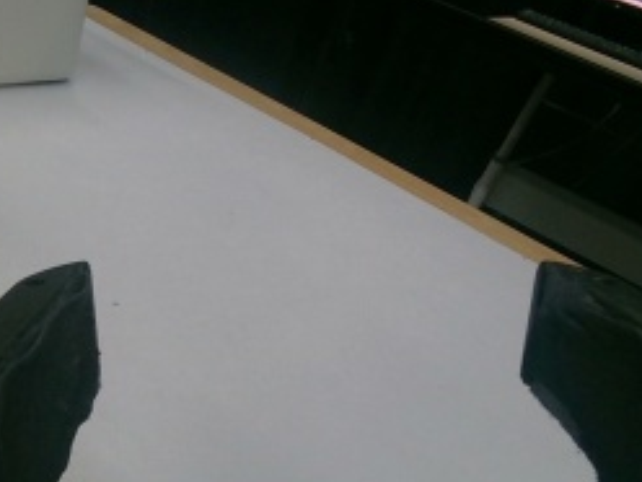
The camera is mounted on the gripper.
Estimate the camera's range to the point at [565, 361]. 3.6 in
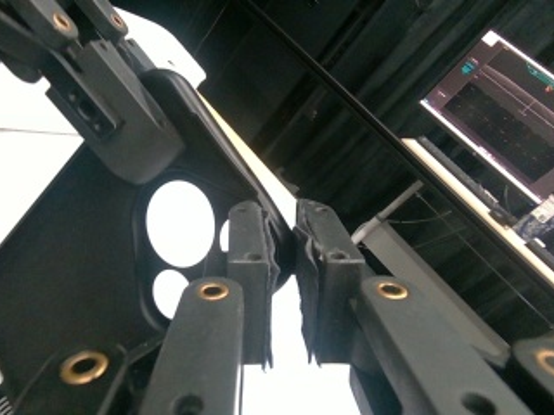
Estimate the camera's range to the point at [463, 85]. 60.7 in
